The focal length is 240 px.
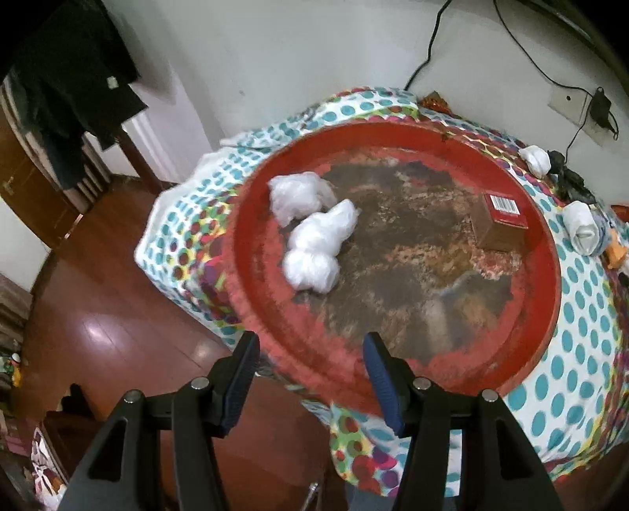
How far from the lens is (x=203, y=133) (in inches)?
29.22

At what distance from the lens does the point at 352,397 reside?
119mm

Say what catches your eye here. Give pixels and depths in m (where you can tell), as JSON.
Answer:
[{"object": "red box", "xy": [501, 220], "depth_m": 0.158}, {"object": "round red tray", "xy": [256, 252], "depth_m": 0.220}, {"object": "dotted cloth", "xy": [570, 338]}]

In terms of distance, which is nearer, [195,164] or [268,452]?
[268,452]

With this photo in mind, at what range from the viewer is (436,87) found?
318 mm

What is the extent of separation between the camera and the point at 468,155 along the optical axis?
9.06 inches

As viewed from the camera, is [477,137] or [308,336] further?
[477,137]

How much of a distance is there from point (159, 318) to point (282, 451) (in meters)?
0.715

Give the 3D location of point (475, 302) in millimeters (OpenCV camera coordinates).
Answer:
(141, 27, 171)

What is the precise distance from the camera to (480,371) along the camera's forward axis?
14.2 centimetres

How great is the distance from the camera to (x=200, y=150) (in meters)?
0.837

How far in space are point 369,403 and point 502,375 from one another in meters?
0.109

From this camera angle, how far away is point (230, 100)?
0.562 meters

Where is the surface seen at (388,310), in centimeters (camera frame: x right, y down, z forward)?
(6.1, 3.1, 18.0)

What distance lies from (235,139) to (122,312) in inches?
37.93

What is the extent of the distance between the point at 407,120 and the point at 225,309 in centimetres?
38.8

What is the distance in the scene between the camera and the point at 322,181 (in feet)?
0.661

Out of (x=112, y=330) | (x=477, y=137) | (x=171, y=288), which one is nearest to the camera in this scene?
(x=477, y=137)
